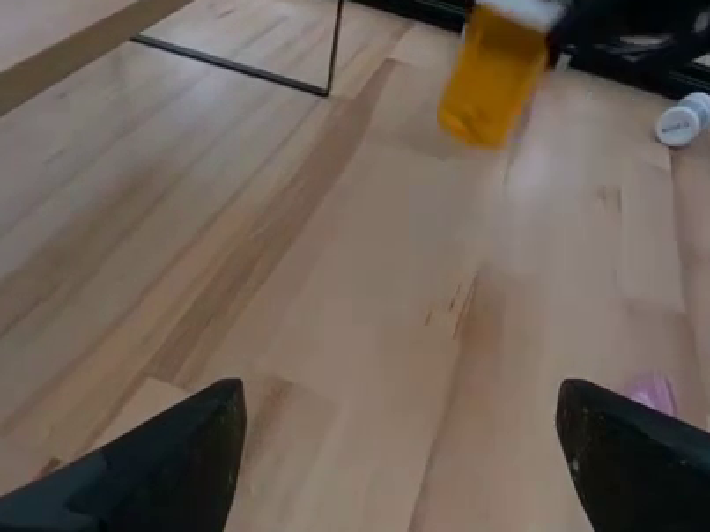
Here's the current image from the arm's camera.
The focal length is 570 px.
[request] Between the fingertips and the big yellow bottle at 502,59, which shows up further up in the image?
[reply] The big yellow bottle at 502,59
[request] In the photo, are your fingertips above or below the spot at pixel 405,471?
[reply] Above
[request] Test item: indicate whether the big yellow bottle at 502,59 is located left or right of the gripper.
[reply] Right
